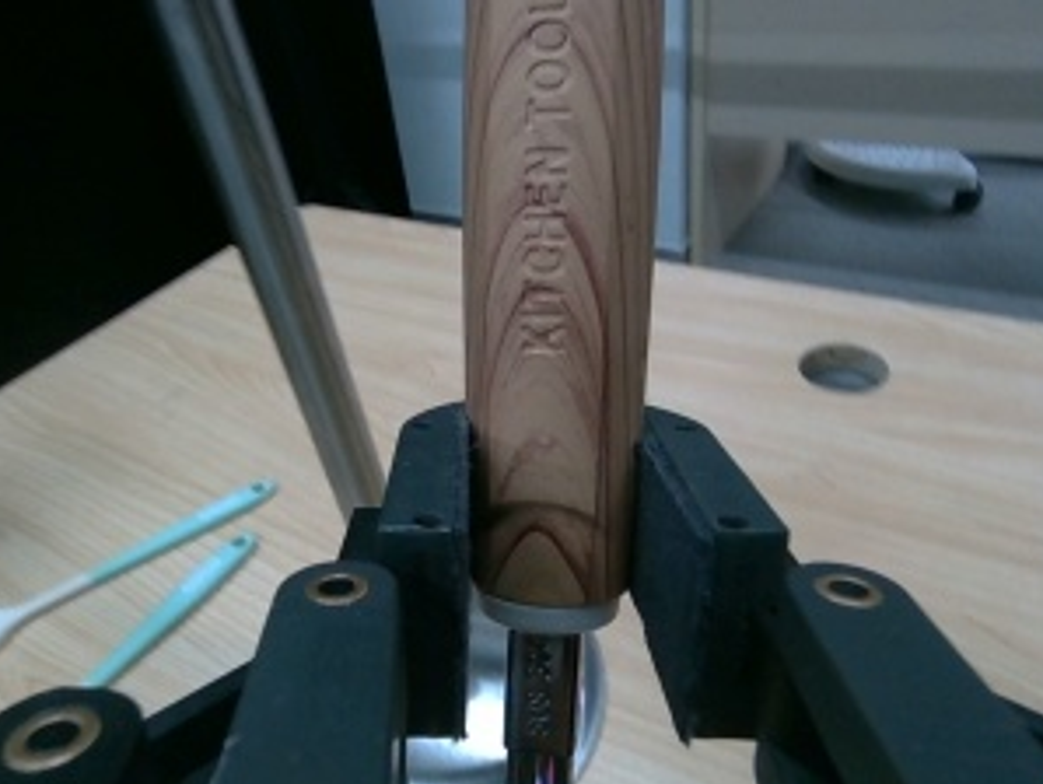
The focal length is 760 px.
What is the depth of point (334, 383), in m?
0.221
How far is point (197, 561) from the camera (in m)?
0.409
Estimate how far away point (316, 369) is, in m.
0.216
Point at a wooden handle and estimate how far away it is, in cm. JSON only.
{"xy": [561, 54], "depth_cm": 8.5}
